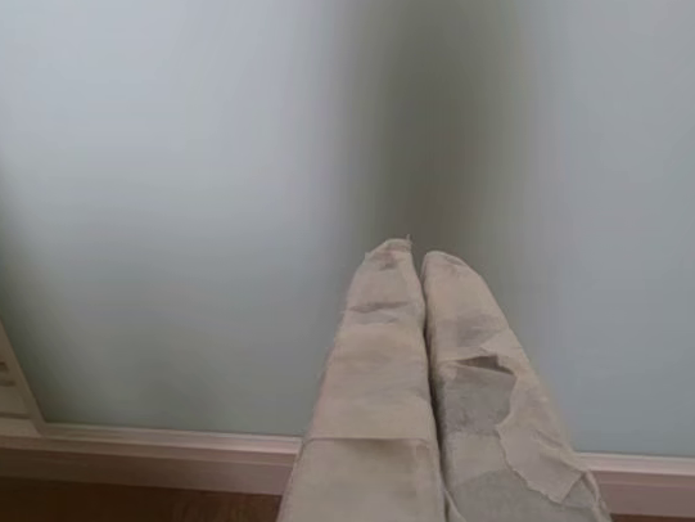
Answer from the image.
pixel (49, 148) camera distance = 23.4 in
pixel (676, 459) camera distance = 32.9 in
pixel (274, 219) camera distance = 24.9 in
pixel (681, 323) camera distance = 28.0 in
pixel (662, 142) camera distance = 22.7 in
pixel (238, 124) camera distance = 22.6 in
